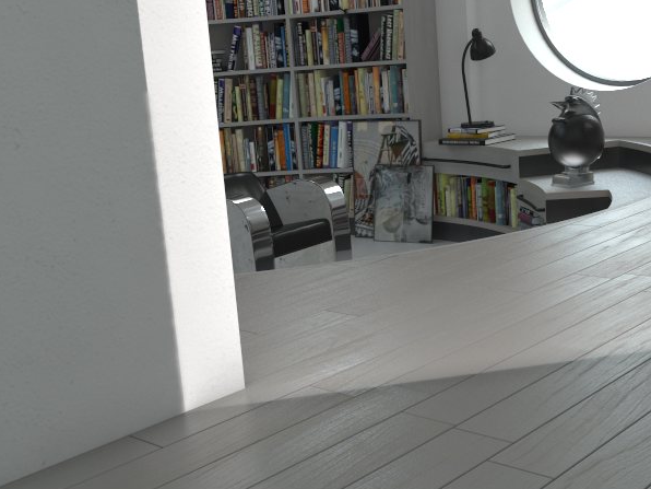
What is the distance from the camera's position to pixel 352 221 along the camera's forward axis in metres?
7.34

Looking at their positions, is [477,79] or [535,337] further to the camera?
[477,79]

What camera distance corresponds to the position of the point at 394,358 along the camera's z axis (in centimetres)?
216

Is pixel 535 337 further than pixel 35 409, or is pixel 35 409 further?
pixel 535 337

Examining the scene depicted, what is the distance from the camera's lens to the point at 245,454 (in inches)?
67.3

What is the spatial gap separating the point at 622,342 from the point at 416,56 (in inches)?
196

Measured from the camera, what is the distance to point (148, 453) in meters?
1.75

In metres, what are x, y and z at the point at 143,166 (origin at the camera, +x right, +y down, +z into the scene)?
(-0.34, -0.14, 1.83)

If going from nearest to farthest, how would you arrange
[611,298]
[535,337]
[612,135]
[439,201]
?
[535,337] → [611,298] → [612,135] → [439,201]

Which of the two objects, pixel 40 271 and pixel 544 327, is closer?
pixel 40 271

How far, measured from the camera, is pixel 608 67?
25.5 metres

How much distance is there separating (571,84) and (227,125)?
2561 mm

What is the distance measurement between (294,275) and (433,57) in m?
4.28

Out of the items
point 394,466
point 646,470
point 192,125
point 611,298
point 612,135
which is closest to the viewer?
point 646,470

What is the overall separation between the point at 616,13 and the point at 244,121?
801 inches

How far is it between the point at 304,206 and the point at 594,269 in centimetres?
302

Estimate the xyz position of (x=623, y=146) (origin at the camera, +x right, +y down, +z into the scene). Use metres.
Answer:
(1.88, -0.62, 6.03)

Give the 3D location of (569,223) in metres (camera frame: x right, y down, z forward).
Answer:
(0.90, -0.08, 3.53)

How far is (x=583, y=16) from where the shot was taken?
2565cm

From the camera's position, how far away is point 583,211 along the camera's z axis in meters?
5.33

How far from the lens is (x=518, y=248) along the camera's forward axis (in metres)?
3.17

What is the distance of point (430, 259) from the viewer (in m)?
3.12

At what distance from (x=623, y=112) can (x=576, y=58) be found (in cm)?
2069
